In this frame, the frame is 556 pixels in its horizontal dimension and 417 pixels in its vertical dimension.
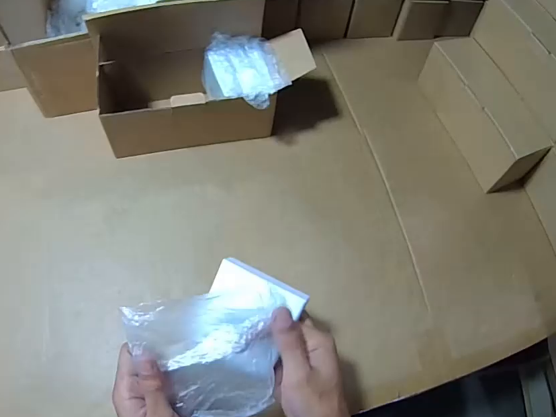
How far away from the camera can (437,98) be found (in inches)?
24.98

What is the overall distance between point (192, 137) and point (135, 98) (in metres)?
0.14

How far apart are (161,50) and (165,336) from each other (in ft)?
1.19

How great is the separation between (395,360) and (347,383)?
0.215 ft

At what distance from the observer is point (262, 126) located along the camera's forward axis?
53.1cm

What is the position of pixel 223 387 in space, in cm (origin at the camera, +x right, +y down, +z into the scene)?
(-4.2, 15.3, 32.9)

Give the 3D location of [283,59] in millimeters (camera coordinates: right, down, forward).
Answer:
(12, -182, 489)

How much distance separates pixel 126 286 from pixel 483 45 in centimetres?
64.3

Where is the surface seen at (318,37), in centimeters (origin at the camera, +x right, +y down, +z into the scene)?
(7.7, -28.2, 65.1)

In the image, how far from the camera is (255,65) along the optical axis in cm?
49.3

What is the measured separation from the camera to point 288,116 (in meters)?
0.59

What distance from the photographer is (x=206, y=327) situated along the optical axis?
1.081ft

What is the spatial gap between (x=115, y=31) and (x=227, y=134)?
7.55 inches

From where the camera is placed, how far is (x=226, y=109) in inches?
19.12

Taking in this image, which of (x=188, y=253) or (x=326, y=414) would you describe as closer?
(x=326, y=414)

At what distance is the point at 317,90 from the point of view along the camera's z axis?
0.61 meters

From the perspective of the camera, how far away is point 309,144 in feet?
1.88

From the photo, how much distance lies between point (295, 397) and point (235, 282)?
114 millimetres

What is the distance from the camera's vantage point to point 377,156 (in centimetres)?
57.7
